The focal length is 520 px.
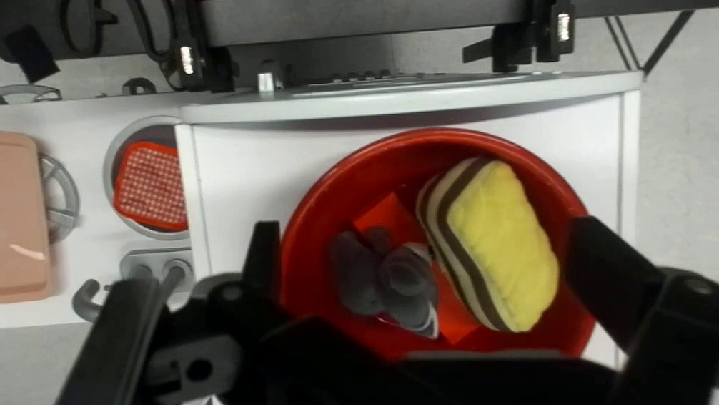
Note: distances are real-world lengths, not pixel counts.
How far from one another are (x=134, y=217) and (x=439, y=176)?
53.2 centimetres

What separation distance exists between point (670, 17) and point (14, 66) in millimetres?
1332

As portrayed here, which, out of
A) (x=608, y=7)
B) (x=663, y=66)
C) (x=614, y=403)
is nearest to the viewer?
(x=614, y=403)

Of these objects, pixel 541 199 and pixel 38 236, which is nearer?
pixel 541 199

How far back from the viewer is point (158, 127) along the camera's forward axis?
661mm

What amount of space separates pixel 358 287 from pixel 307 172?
0.070 meters

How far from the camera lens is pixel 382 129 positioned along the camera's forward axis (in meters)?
0.287

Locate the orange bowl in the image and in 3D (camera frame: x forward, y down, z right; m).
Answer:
[438, 136], at (0.242, -0.031, 0.036)

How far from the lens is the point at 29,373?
1.266m

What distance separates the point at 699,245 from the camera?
3.966 ft

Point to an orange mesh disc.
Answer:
[152,185]

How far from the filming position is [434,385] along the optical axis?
8.4cm

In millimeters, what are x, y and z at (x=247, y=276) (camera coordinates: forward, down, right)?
(126, 18, -27)

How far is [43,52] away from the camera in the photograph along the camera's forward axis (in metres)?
0.387

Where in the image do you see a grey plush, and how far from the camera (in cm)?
(392, 277), 25.5 cm

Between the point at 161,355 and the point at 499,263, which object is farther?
the point at 499,263

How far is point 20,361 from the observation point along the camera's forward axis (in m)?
1.256

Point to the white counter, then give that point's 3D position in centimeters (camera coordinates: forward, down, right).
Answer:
(231,177), at (29.3, -1.4, -7.3)

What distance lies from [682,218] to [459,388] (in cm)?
130.0

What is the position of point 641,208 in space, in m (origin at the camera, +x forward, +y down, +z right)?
(1.180, 0.012, 0.612)

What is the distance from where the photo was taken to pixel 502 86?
0.240 m
